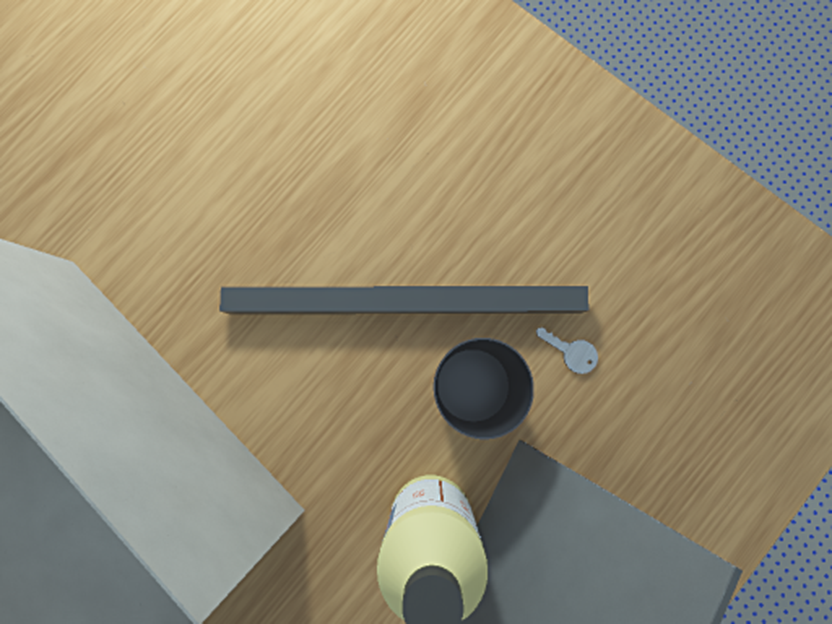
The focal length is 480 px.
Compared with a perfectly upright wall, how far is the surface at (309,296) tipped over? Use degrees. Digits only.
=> 90
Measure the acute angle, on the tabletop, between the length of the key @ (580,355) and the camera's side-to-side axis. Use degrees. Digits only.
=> 24
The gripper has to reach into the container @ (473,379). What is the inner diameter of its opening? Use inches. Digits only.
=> 2.5
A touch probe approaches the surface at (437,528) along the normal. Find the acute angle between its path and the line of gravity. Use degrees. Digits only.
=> 58
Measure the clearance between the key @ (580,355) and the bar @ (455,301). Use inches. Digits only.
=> 0.5
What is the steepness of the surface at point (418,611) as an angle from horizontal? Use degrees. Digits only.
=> 0
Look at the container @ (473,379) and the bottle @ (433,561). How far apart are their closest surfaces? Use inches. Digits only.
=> 1.7
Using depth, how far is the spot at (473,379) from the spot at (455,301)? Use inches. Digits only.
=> 2.6
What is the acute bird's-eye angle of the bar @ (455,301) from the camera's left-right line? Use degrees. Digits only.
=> 0
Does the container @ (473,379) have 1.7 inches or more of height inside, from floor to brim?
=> yes
